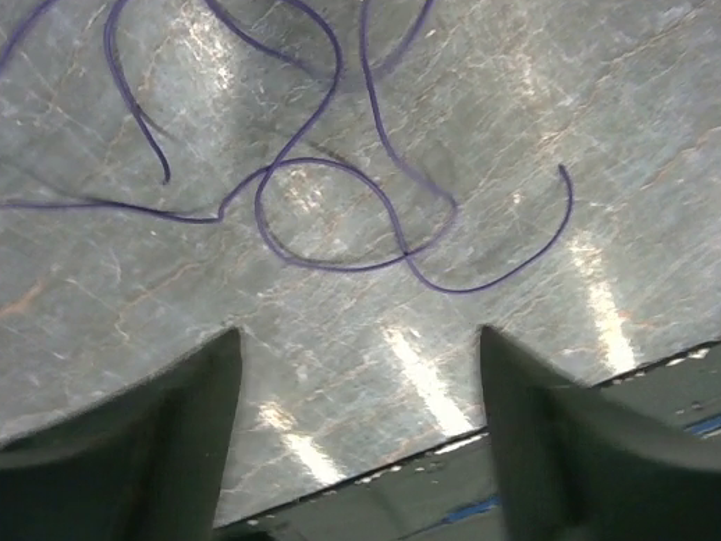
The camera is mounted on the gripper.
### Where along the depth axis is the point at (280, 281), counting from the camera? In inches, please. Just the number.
9.1

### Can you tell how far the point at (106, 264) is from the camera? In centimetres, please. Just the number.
22.2

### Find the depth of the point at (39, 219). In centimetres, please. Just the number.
20.8

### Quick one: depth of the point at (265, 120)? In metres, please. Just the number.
0.193

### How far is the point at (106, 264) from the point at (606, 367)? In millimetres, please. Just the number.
240

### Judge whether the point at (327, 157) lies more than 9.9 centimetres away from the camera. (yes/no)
Yes

